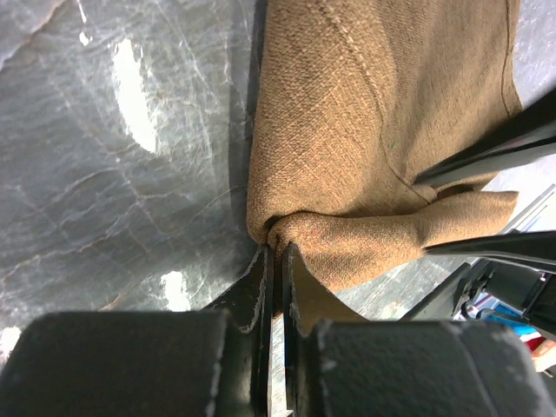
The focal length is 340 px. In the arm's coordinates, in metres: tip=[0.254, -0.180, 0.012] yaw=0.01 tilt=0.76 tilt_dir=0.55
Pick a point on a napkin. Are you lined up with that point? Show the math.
Napkin: pixel (364, 130)
Going straight down, the gripper lands at: (266, 243)
Gap right in the picture ≈ 0.045 m
Gap up in the picture ≈ 0.046 m
Picture right, in the arm's axes = (cos(yaw), sin(yaw)) = (cos(0.01), sin(0.01)) = (1.000, 0.010)
Picture up, in the arm's axes = (-sin(yaw), cos(yaw)) = (-0.010, 1.000)
Move = gap right × picture right + gap up × picture up = 0.045 × (1.000, 0.010) + 0.046 × (-0.010, 1.000) = (0.045, 0.046) m
New position = tip + move = (0.254, -0.180) + (0.045, 0.046) = (0.299, -0.134) m
Distance to move = √(0.045² + 0.046²) = 0.064 m
Lined up (within 0.02 m)? 0.064 ≥ 0.02, so no
